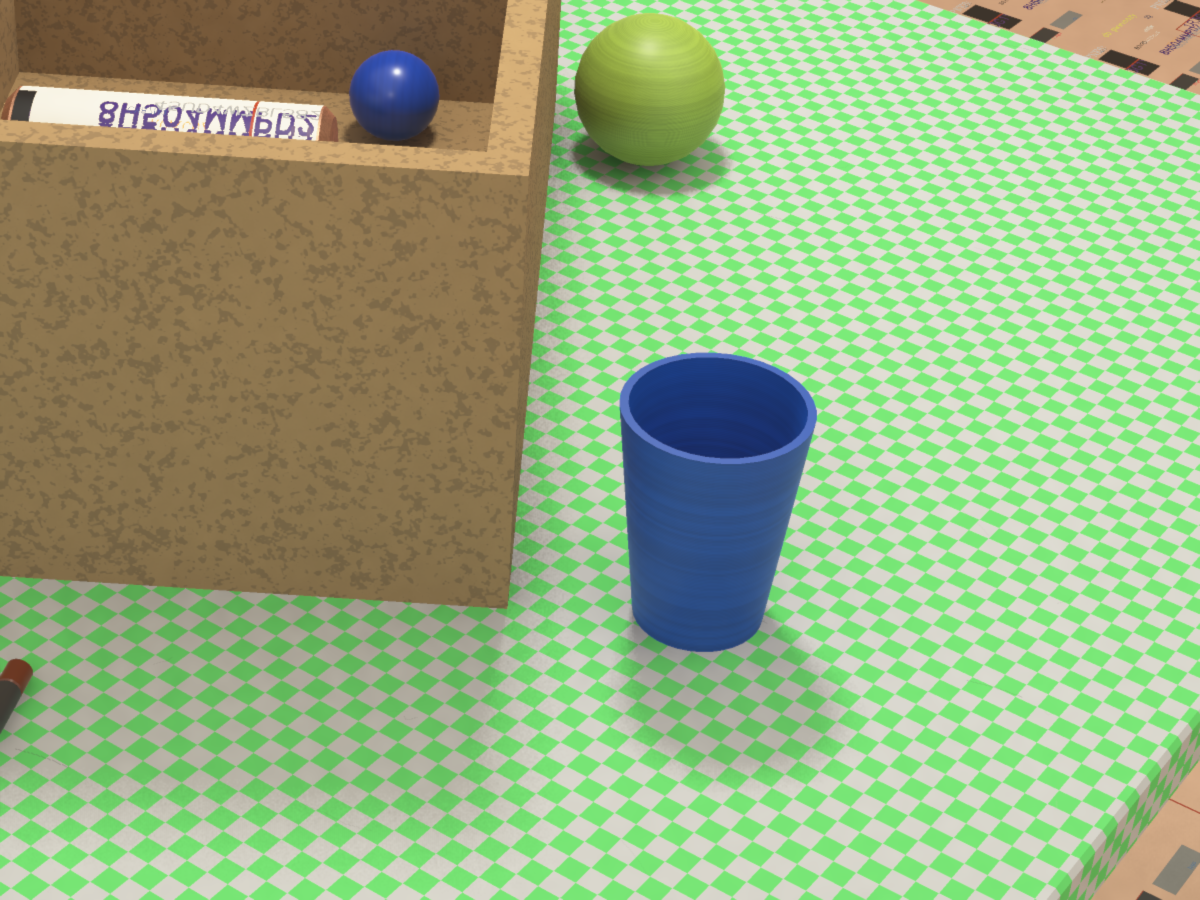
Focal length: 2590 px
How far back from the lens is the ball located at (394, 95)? 113.1 centimeters
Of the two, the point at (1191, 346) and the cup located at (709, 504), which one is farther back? the point at (1191, 346)
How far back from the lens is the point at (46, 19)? 117.5 centimeters
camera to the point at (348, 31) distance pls 117.4 centimeters
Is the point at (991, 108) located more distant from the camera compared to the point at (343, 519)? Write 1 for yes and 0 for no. 1
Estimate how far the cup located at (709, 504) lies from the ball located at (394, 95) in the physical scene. 36.3 centimeters
